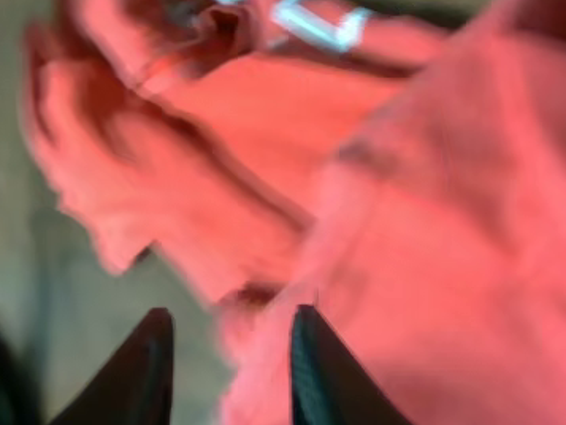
the orange cloth at pixel (508, 237) depth value: 14.5 centimetres
TCP lateral offset to the orange cloth at pixel (508, 237): right: 7.8 centimetres
